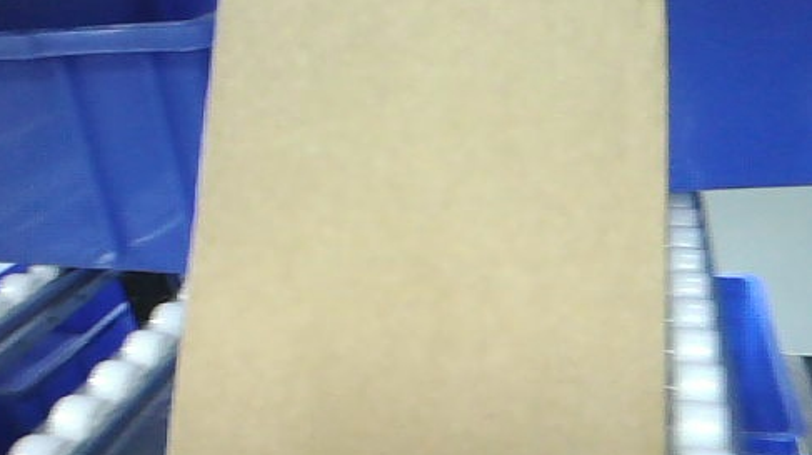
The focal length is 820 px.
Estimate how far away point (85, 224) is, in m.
0.599
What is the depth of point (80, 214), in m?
0.594
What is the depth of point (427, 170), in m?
0.086
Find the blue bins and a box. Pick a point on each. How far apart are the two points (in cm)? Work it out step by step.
Blue bins: pixel (32, 115), depth ≈ 56.4 cm
Box: pixel (414, 349), depth ≈ 8.3 cm
Difference across the image ≈ 27.4 cm
Depth difference = 56.4 - 8.3 = 48.1 cm
Straight-line distance = √(difference across the image² + depth difference²) = √(27.4² + 48.1²) = 55.4 cm
